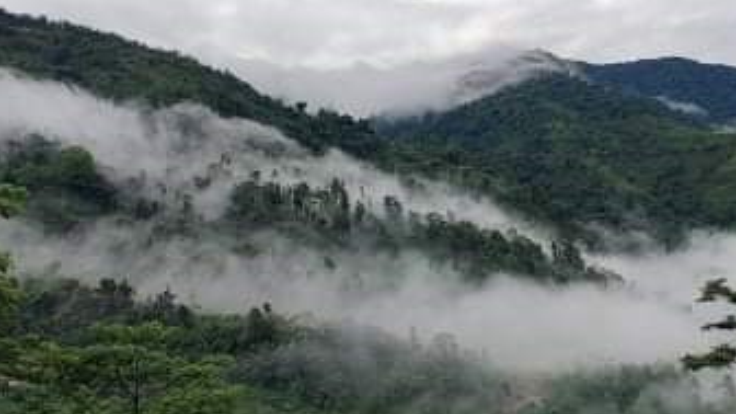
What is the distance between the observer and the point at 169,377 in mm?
15806

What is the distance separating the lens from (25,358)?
47.2 ft

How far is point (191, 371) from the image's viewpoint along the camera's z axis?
51.7 ft

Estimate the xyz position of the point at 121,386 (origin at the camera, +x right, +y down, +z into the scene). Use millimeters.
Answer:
(-4285, 3121, 15697)

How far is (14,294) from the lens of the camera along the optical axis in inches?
557

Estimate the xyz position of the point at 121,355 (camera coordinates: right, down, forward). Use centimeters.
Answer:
(-411, 248, 1505)

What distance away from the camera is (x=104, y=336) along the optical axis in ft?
52.7

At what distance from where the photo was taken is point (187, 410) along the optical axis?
1479 centimetres

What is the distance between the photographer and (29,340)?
1542 centimetres

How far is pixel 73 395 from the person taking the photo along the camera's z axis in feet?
50.6

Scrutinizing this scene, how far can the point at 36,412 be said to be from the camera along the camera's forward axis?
1653 centimetres

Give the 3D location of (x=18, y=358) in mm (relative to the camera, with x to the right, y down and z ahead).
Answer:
(-5607, 2414, 14524)
